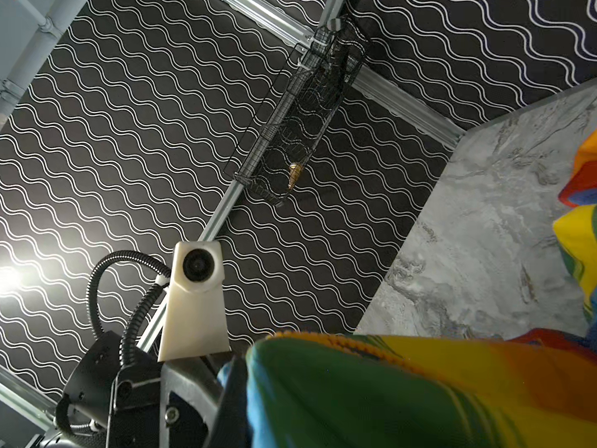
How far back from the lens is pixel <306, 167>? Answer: Close to 70.1 cm.
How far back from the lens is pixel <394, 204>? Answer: Close to 74.5 cm.
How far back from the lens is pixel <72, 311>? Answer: Close to 58.3 cm.
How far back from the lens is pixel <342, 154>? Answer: Close to 72.0 cm.
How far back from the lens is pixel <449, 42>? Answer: Close to 55.4 cm.
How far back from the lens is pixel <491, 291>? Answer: Close to 42.2 cm.
